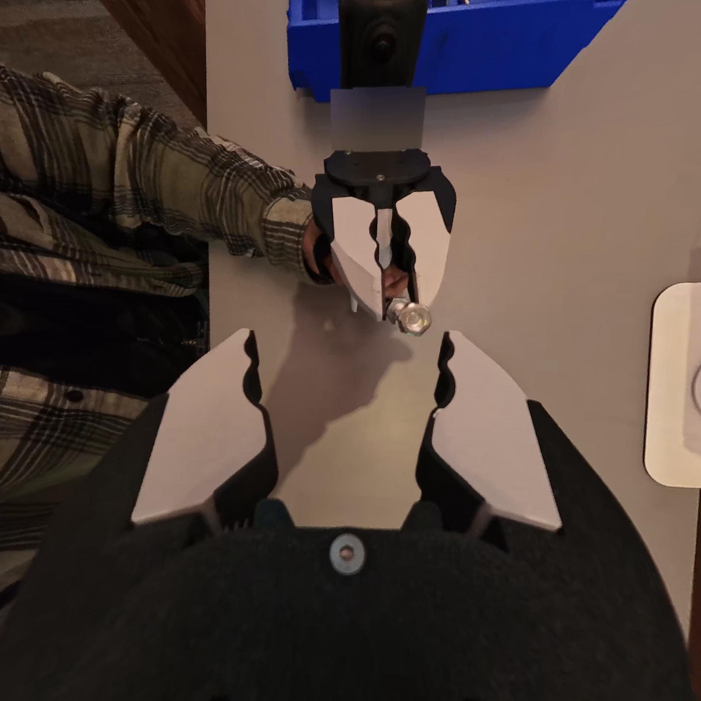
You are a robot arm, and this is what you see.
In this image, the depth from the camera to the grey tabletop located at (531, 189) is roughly 33.4 centimetres.
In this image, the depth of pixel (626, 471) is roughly 34.0 centimetres.
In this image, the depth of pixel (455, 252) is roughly 34.5 centimetres.
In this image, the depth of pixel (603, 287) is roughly 33.2 centimetres.
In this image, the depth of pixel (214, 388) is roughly 8.9 centimetres.
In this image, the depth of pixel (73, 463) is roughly 25.1 centimetres.
